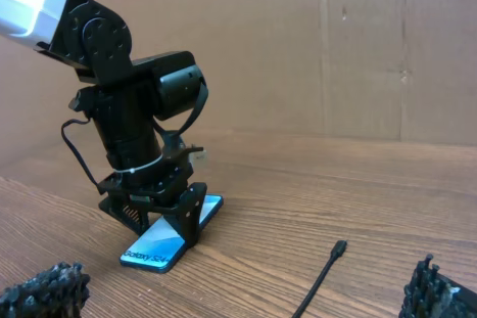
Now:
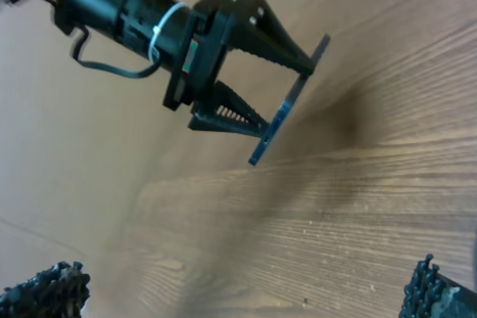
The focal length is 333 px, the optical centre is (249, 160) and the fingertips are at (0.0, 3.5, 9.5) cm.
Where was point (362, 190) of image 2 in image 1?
[204, 284]
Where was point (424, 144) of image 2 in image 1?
[264, 273]
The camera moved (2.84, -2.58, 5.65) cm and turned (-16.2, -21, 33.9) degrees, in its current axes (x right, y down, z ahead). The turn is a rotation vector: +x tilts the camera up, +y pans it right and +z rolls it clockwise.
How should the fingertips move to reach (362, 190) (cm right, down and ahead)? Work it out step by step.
Same point in image 1: (204, 284)
Lens distortion: small
Corrected for the turn = (204, 284) rotated by (16.2, 21, -33.9) degrees = (370, 161)
Disparity in y = 161 - 190 = -29 px
Pixels from centre = 161 - 160 = 1 px
Depth = (focal length * move down - pixels from centre * move ahead) / disparity = (333 * (-2.58) - 1 * 5.65) / (-29) = (-859.14 - 5.65) / (-29) = -864.79 / (-29) = 29.8 cm
Right of the camera = (x - centre x) * depth / focal length = (362 - 249) * 29.8 / 333 = 10.1 cm
Down from the camera = (y - centre y) * depth / focal length = (190 - 160) * 29.8 / 333 = 2.7 cm
From the fingertips = (right, down, depth) - fingertips = (10.1, 2.7, 29.8) - (0.0, 3.5, 9.5) = (10.1, -0.8, 20.3) cm
Would closing now pinch that exact spot? no
